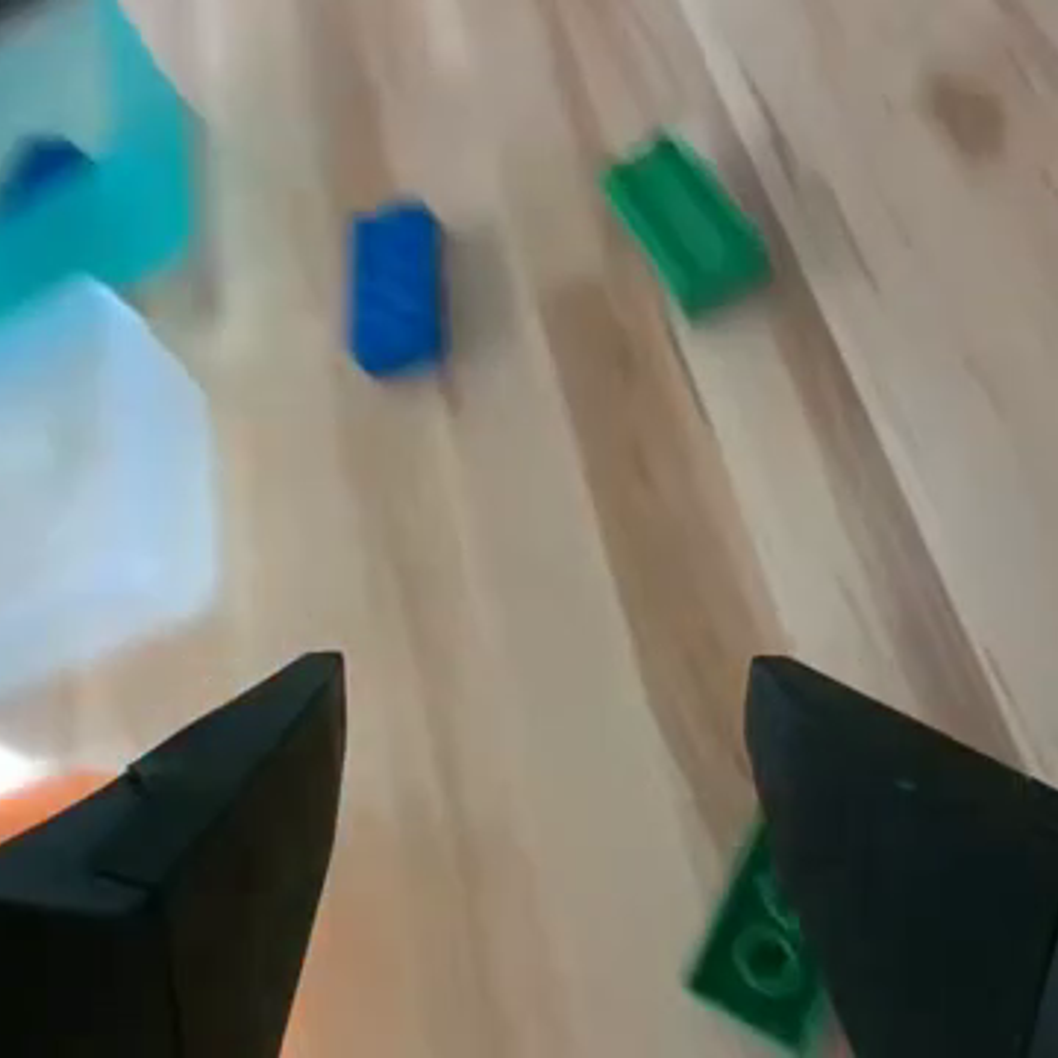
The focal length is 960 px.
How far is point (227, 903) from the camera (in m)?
0.067
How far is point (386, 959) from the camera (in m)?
0.284
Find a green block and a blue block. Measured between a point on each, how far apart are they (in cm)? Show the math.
Green block: at (695, 233), depth ≈ 30.4 cm
Blue block: at (401, 339), depth ≈ 34.3 cm
Gap in the image plane ≈ 10.0 cm
Depth gap = 34.3 − 30.4 = 3.9 cm
Total distance = √(gap in the image plane² + depth gap²) = √(10.0² + 3.9²) = 10.7 cm
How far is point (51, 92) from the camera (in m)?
0.475
